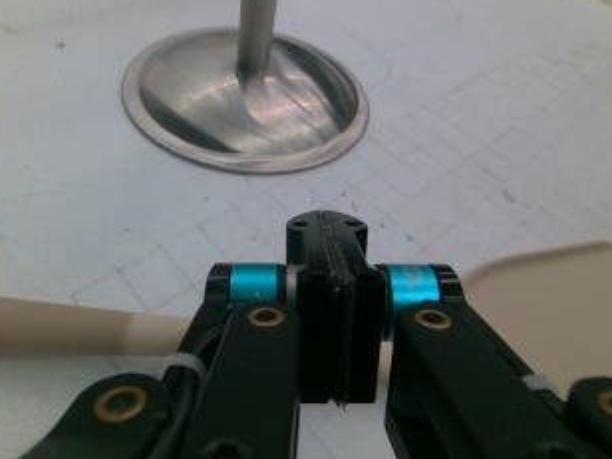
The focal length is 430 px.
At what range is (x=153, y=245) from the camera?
18.0cm

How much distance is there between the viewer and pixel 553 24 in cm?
42.2

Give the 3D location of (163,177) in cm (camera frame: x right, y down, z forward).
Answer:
(-6.9, -2.5, 20.6)

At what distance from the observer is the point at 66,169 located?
0.20 metres

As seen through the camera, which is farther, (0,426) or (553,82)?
(553,82)

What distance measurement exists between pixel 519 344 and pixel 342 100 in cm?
16.7

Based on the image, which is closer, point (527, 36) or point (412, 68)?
point (412, 68)

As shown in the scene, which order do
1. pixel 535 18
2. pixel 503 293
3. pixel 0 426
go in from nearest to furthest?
pixel 0 426
pixel 503 293
pixel 535 18

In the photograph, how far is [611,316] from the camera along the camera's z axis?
20.3cm

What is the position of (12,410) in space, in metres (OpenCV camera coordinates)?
(-0.094, 0.058, 0.131)

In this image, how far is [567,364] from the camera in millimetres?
183

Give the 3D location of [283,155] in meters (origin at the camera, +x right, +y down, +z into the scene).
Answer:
(-0.013, -0.039, 0.228)

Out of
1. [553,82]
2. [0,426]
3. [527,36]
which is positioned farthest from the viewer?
[527,36]

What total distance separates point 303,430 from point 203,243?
0.09 m

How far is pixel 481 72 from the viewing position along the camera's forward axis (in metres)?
0.33

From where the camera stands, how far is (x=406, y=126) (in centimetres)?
27.0

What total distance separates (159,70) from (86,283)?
144mm

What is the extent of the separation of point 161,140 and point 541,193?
21.2 cm

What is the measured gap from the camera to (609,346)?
7.56 inches

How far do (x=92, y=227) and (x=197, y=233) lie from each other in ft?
0.15

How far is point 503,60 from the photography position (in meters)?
0.35

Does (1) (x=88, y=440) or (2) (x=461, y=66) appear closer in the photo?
(1) (x=88, y=440)

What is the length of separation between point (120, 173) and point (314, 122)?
0.363 ft
